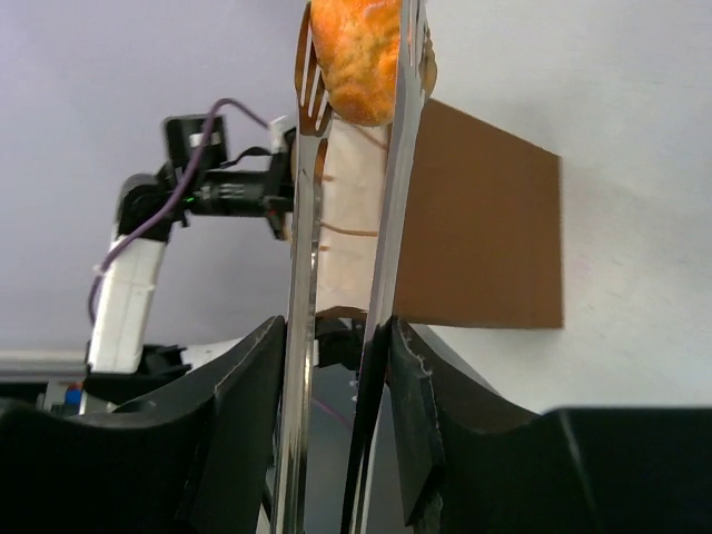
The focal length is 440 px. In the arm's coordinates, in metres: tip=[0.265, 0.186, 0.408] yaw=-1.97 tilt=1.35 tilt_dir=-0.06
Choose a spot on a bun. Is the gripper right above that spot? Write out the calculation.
Bun: at (354, 32)
Where the gripper would land: right of the image
Gap right in the image: about 0.029 m (measured in the arm's xy plane; from this camera angle, the point appears left of the landing spot)
Gap up in the image: about 0.093 m
Image right, in the arm's axes = (cos(yaw), sin(yaw)) = (cos(-1.97), sin(-1.97)) = (-0.389, -0.921)
Image up, in the arm's axes = (-sin(yaw), cos(yaw)) = (0.921, -0.389)
Move = gap right * image right + gap up * image up = 0.029 * (-0.389, -0.921) + 0.093 * (0.921, -0.389) = (0.074, -0.063) m
Goal = tip + move = (0.265, 0.186) + (0.074, -0.063) = (0.339, 0.123) m
Distance to move = sqrt(0.074^2 + (-0.063)^2) = 0.097 m
Lined up (within 0.02 m)? 0.097 >= 0.02, so no
